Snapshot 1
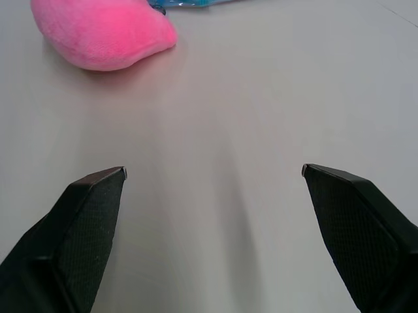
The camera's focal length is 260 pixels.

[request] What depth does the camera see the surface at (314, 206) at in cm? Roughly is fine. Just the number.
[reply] 9
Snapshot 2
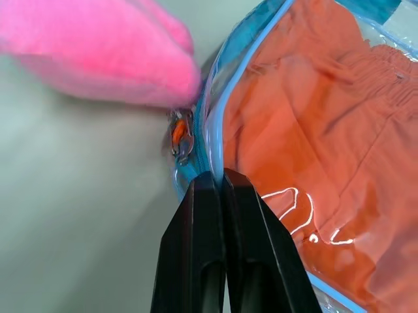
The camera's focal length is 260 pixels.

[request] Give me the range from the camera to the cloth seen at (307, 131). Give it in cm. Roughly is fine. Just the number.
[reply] 13
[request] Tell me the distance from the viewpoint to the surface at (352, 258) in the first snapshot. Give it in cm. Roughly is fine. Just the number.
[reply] 7
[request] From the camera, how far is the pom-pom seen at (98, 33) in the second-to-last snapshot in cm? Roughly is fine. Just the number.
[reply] 16
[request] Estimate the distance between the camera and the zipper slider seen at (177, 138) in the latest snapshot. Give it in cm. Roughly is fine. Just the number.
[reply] 12
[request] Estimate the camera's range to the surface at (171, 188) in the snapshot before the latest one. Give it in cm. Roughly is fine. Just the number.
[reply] 17
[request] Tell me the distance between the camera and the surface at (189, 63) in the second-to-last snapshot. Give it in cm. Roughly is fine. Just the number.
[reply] 22
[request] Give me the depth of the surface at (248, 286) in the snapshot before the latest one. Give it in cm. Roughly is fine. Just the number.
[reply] 14
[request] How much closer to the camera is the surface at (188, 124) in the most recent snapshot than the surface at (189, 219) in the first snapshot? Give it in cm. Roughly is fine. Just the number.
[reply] 4
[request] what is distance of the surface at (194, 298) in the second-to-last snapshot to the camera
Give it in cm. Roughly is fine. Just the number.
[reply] 14
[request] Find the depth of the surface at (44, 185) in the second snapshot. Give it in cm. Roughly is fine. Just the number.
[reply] 14
